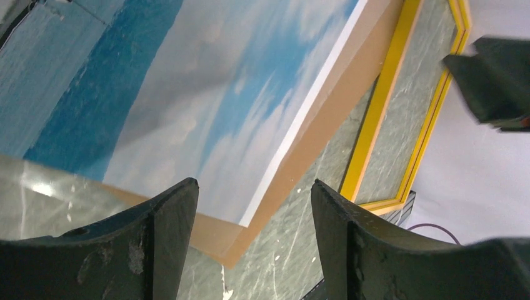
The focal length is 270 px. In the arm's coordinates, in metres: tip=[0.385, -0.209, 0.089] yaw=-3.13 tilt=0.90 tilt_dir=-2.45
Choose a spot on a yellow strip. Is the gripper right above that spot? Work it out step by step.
Yellow strip: at (405, 26)
Spot straight below the gripper: (183, 146)
Error right in the image ≈ 0.331 m
Error up in the image ≈ 0.098 m
Image right, in the arm's axes = (cos(yaw), sin(yaw)) = (cos(-3.13), sin(-3.13)) = (-1.000, -0.012)
Image up, in the arm's axes = (-sin(yaw), cos(yaw)) = (0.012, -1.000)
Move = error right × image right + error up × image up = 0.331 × (-1.000, -0.012) + 0.098 × (0.012, -1.000) = (-0.330, -0.102) m
Goal = tip + move = (0.385, -0.209) + (-0.330, -0.102) = (0.055, -0.311) m
Distance to move = √((-0.330)² + (-0.102)²) = 0.345 m
Lined up (within 0.02 m)? 0.345 ≥ 0.02, so no
